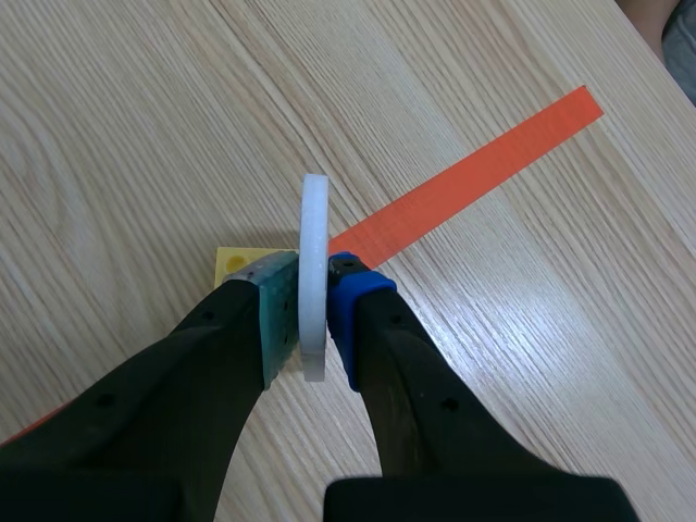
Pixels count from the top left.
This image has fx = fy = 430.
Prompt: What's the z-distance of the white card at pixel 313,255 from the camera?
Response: about 4.0 inches

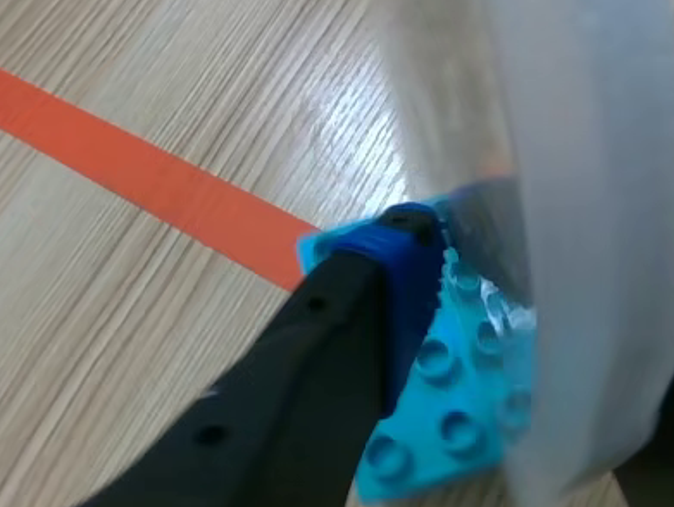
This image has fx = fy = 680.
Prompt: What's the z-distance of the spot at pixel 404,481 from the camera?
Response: about 6.1 inches

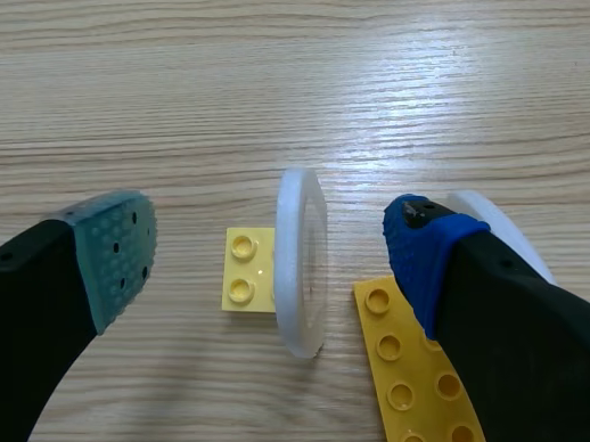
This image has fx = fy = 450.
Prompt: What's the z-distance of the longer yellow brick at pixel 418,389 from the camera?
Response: about 6.3 inches

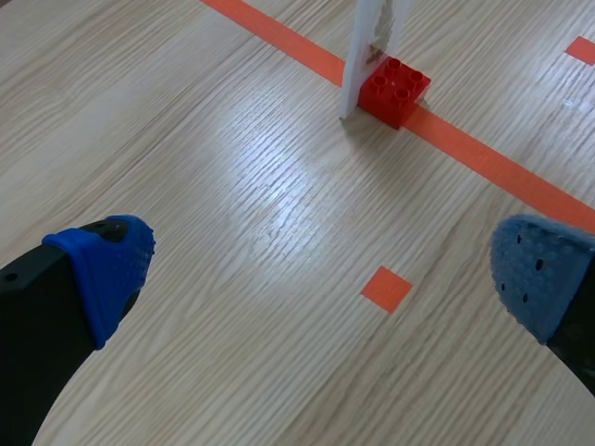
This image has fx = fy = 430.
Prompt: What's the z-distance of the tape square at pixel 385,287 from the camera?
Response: about 9.0 inches

